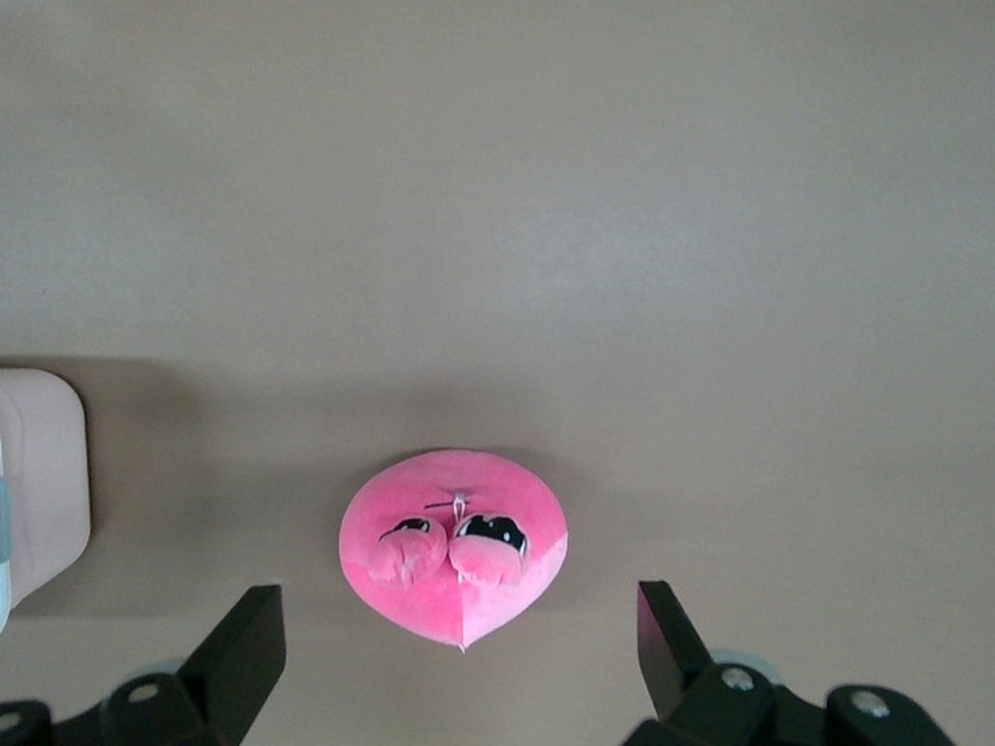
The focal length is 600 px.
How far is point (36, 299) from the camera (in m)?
0.564
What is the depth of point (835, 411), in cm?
56.6
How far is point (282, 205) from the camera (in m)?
0.553
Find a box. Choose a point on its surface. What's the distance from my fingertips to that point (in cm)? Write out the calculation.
Where the fingertips would meet: pixel (461, 594), depth ≈ 16.4 cm
Box: pixel (39, 484), depth ≈ 49.1 cm
Ahead = object depth - fingertip depth = 49.1 - 16.4 = 32.7 cm
Right of the fingertips ≈ -37.0 cm
Down from the fingertips ≈ 3.0 cm
Total distance = sqrt(ahead^2 + right^2 + down^2) = sqrt(32.7^2 + (-37.0)^2 + 3.0^2) = 49.5 cm
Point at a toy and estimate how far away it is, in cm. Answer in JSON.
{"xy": [454, 536], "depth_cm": 41.3}
